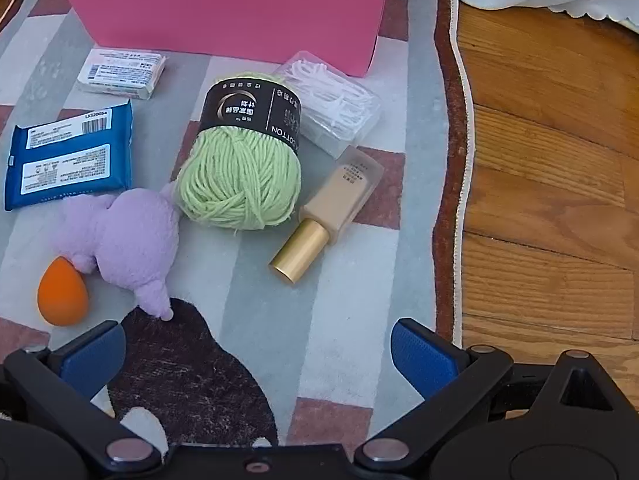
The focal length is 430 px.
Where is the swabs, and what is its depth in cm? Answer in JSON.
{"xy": [333, 102], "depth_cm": 33.6}
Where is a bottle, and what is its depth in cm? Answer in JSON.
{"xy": [330, 213], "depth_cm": 30.0}
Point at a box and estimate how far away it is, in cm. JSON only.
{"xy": [227, 9], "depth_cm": 32.0}
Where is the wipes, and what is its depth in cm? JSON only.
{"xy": [70, 164], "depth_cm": 34.0}
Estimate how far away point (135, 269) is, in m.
0.294
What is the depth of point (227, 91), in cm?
29.2
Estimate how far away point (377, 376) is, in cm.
29.1
